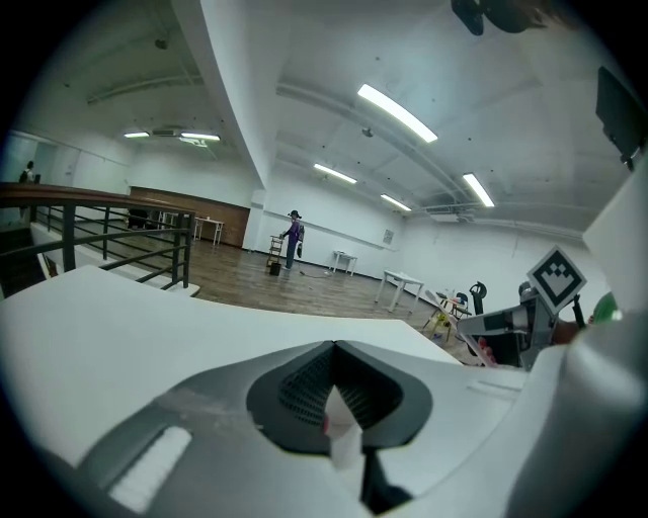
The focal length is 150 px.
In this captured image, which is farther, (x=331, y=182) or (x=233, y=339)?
(x=331, y=182)

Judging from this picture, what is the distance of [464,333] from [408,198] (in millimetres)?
5300

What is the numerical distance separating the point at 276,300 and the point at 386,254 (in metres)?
5.22

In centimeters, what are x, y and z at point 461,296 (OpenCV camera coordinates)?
(335.4, 80.4, 314.6)

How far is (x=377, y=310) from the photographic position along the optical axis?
286.5 cm

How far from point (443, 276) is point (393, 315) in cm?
264.4

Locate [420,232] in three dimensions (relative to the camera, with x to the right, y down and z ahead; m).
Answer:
(3.415, -1.249, 5.165)

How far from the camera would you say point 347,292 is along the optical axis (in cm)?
345.1

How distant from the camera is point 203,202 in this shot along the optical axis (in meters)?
3.96

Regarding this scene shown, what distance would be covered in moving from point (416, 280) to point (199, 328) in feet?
11.59

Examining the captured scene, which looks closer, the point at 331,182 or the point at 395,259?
the point at 331,182

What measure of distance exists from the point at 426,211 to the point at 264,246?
17.941 feet

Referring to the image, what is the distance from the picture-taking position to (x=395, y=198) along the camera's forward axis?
4.60 metres

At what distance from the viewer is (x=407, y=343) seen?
0.42 m

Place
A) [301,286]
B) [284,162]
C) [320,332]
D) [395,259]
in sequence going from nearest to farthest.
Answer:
[320,332] → [301,286] → [284,162] → [395,259]

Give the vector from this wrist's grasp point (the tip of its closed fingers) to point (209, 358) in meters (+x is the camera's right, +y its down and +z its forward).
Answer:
(-0.210, 0.103, 0.083)

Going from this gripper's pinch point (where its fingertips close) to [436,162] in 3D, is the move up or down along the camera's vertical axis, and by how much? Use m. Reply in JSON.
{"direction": "up", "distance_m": 2.375}

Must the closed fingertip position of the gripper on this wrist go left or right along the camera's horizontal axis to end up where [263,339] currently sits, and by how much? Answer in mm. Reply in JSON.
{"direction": "left", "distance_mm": 147}

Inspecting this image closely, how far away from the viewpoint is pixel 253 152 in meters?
2.18

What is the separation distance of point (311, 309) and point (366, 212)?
453.0 cm

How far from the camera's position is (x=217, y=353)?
0.21 m

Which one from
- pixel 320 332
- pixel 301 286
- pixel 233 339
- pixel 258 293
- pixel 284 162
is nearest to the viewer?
pixel 233 339

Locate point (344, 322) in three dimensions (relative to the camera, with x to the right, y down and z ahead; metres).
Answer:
(0.050, 0.184, 0.475)

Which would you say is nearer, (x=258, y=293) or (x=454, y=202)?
(x=258, y=293)

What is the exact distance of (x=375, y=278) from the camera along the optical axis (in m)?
6.27

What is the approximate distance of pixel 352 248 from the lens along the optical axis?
5.74m

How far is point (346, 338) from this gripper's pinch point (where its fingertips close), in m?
0.31
